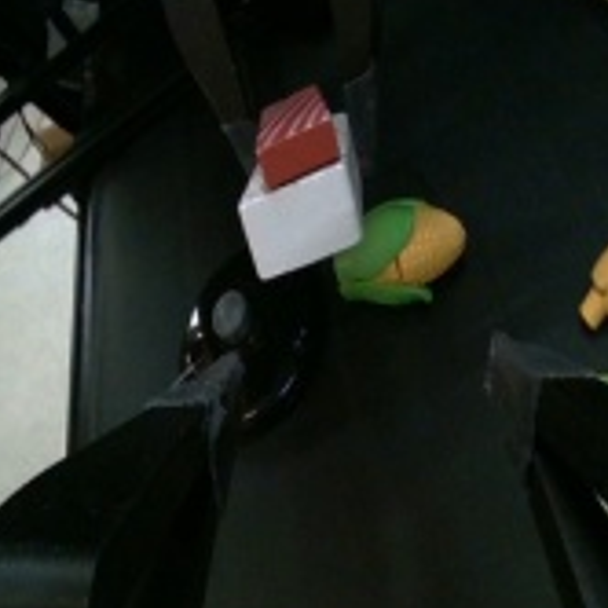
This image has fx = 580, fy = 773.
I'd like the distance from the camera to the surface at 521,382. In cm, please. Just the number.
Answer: 12.4
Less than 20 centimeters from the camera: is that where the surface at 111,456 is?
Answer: yes
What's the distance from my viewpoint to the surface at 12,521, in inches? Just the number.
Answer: 3.2
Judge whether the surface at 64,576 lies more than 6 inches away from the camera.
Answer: no
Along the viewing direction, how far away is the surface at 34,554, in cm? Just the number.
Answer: 7.5
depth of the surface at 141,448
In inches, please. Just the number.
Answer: 3.9
